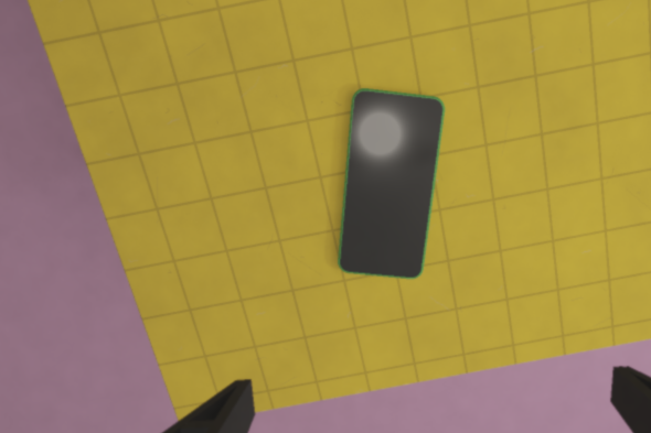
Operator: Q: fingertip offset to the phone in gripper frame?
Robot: left 0.8 cm, up 2.2 cm and forward 27.5 cm
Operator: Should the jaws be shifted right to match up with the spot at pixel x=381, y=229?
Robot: no
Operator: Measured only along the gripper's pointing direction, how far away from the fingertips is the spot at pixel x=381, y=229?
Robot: 27.6 cm
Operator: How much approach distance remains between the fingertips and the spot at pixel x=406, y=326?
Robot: 28.8 cm
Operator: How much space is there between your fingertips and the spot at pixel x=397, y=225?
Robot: 27.7 cm
